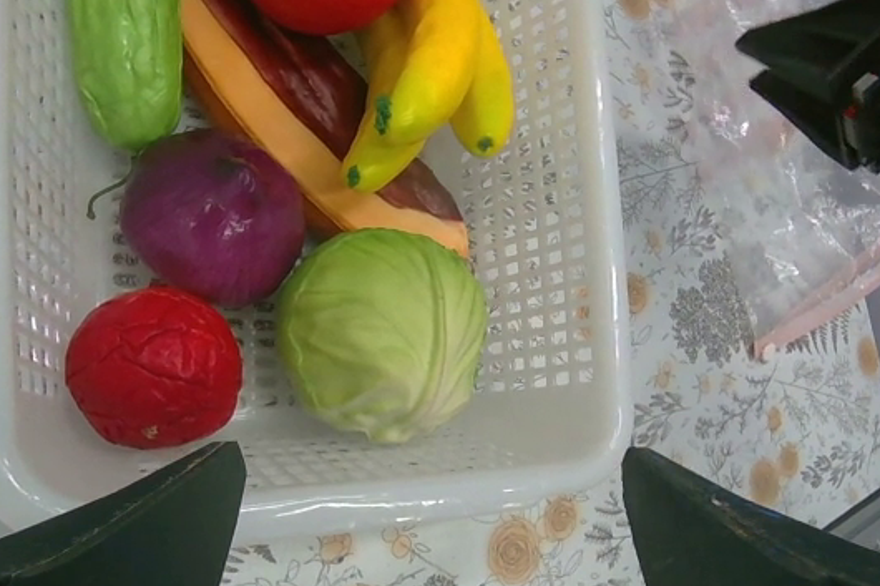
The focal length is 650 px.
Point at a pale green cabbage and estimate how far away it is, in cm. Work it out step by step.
Location: (381, 321)
Opposite edges: (280, 315), (480, 355)
Span in the image = sqrt((480 - 280)^2 + (355 - 315)^2) = 204 px
Actual span ≈ 8.9 cm
Distance = focal length * actual span / span in the image = 650 * 8.9 / 204 = 28.4 cm
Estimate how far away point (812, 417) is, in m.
0.57
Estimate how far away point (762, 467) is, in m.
0.53
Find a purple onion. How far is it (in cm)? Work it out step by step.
Location: (211, 208)
Opposite edges: (130, 177), (300, 253)
Span in the image = sqrt((300 - 130)^2 + (253 - 177)^2) = 186 px
Actual span ≈ 7.4 cm
Distance = focal length * actual span / span in the image = 650 * 7.4 / 186 = 25.9 cm
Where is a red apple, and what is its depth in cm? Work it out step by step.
Location: (311, 5)
Opposite edges: (256, 5), (392, 5)
Span in the image = 392 - 256 = 136 px
Actual span ≈ 6.2 cm
Distance = focal length * actual span / span in the image = 650 * 6.2 / 136 = 29.6 cm
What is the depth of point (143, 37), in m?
0.26
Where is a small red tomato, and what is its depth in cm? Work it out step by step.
Location: (153, 359)
Opposite edges: (72, 396), (236, 342)
Span in the image = sqrt((236 - 72)^2 + (396 - 342)^2) = 173 px
Actual span ≈ 6.2 cm
Distance = focal length * actual span / span in the image = 650 * 6.2 / 173 = 23.3 cm
